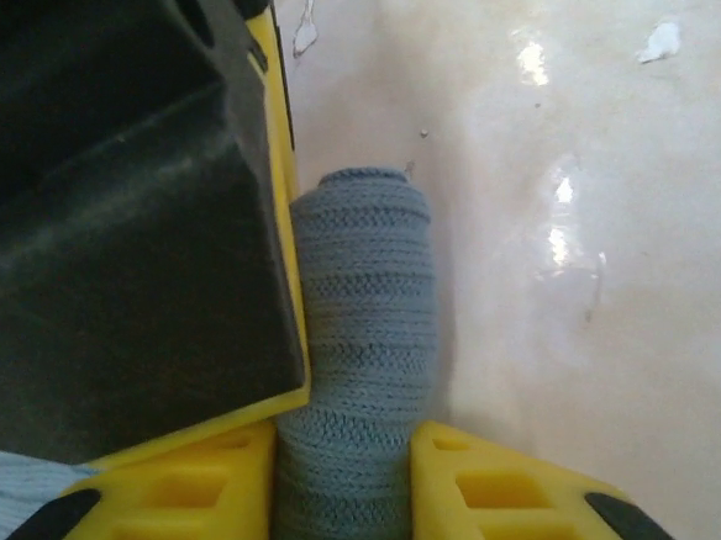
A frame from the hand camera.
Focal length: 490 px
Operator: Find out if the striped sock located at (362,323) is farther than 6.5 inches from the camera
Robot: Nope
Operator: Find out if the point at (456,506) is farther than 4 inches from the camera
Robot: Nope
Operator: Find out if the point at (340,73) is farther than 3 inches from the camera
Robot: Yep
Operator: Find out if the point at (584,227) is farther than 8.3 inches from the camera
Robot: Nope
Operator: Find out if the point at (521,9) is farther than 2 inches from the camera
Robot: Yep
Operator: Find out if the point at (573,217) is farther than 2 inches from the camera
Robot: Yep
